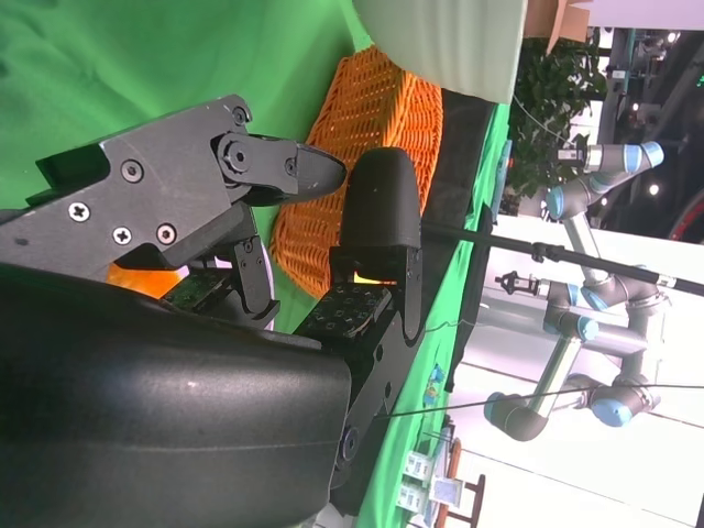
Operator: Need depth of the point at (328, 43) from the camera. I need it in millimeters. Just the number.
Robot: 391
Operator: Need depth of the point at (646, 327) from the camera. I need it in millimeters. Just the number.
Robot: 1582
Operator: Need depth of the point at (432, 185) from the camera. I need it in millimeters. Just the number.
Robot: 1001
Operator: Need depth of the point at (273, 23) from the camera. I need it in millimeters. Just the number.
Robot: 307
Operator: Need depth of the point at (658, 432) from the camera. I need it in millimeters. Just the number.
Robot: 1713
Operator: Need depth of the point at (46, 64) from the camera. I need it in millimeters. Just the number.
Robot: 163
